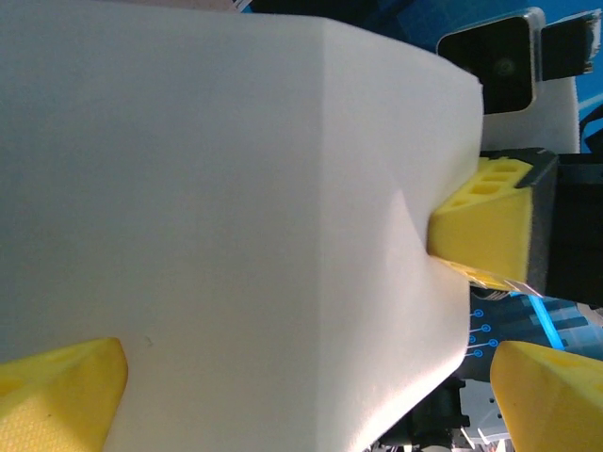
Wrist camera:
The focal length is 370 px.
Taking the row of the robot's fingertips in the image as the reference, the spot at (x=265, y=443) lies below it.
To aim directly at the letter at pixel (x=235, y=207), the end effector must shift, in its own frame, up.
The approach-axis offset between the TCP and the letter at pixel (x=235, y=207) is 1.7 cm.
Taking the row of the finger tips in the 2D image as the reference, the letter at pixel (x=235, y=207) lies above it.
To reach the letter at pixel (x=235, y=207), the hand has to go left.
